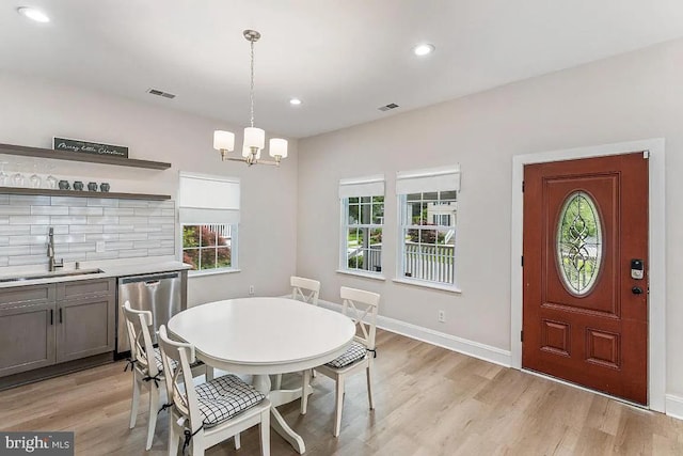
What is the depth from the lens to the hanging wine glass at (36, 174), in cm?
340.0
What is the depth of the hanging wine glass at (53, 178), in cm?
351.4
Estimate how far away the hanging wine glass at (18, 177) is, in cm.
329.1
